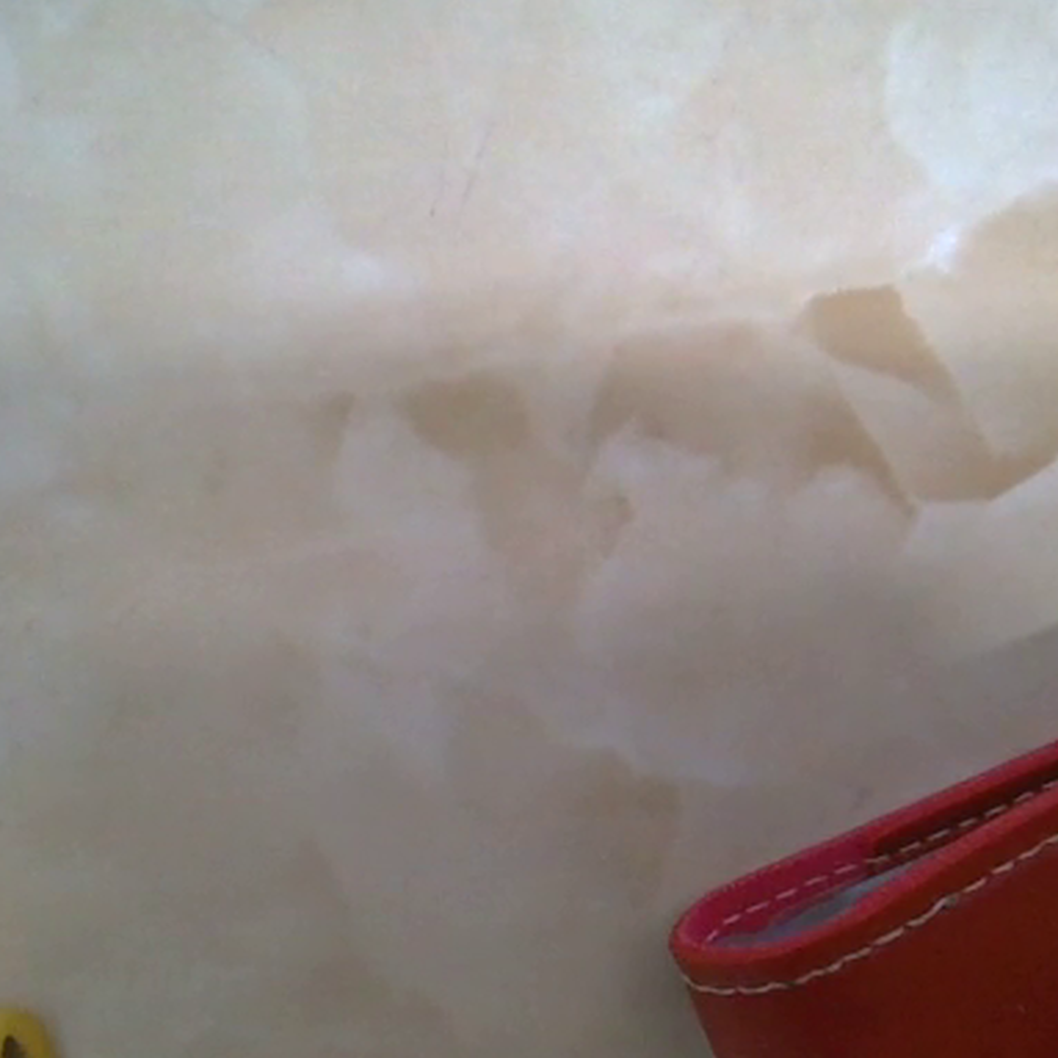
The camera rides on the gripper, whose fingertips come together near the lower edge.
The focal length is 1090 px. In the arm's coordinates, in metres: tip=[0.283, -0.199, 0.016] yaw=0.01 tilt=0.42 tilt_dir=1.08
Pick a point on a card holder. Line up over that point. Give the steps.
Card holder: pixel (1023, 1012)
Going straight down, the gripper lands at: (557, 1026)
Gap right in the picture: about 0.035 m
Gap up in the picture: about 0.006 m
Picture right, in the arm's axes = (cos(yaw), sin(yaw)) = (cos(0.01), sin(0.01)) = (1.000, 0.010)
Picture up, in the arm's axes = (-sin(yaw), cos(yaw)) = (-0.010, 1.000)
Move = gap right * picture right + gap up * picture up = 0.035 * (1.000, 0.010) + 0.006 * (-0.010, 1.000) = (0.035, 0.006) m
New position = tip + move = (0.283, -0.199) + (0.035, 0.006) = (0.318, -0.193) m
Distance to move = sqrt(0.035^2 + 0.006^2) = 0.036 m
Lined up already (within 0.02 m)? 0.036 >= 0.02, so no
